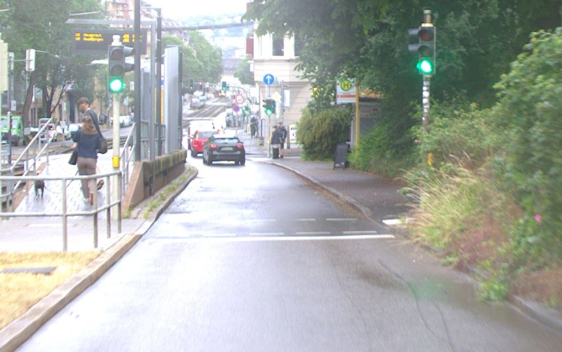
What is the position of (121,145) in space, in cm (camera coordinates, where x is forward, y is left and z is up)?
(3197, 307, 59)

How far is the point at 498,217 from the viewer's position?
18832mm

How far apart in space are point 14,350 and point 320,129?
67838 mm

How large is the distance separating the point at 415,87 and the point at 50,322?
33813mm

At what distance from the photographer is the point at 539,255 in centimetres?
1406

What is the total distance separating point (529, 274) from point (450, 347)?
2852 millimetres

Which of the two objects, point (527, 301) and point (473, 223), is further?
point (473, 223)

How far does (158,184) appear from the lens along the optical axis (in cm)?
3540

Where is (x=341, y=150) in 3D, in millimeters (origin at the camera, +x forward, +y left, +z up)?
(78031, -2855, 1221)

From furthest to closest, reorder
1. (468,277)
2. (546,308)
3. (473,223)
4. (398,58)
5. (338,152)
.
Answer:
(338,152), (398,58), (473,223), (468,277), (546,308)

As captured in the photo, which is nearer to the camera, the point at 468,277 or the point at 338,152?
the point at 468,277

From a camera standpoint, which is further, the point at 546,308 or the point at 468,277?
the point at 468,277

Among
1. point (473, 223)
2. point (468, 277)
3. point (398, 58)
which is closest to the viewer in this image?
point (468, 277)

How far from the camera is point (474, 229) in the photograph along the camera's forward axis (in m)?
19.4

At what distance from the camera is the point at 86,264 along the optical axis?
1864 centimetres

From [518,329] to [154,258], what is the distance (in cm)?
773

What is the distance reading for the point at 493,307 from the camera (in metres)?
14.2

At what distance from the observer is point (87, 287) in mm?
15553

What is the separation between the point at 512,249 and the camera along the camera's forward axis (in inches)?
631

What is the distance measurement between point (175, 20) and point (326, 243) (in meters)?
22.8

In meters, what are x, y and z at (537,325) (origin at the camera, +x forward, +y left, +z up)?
(13.16, -2.03, -1.18)

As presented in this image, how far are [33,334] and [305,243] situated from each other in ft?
39.7

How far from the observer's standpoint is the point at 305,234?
2571cm
